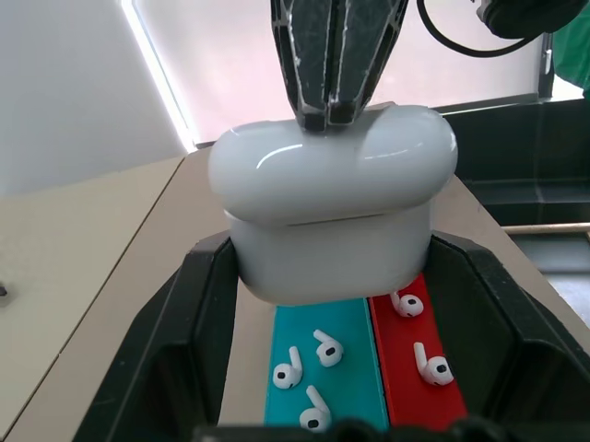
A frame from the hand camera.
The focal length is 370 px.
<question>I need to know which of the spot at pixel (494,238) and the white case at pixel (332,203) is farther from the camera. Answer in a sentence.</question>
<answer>That's the spot at pixel (494,238).</answer>
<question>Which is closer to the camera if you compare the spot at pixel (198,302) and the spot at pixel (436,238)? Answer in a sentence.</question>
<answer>That's the spot at pixel (198,302).</answer>
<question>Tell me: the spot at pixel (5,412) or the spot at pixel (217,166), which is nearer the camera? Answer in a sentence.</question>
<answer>It looks like the spot at pixel (217,166) is nearer.</answer>
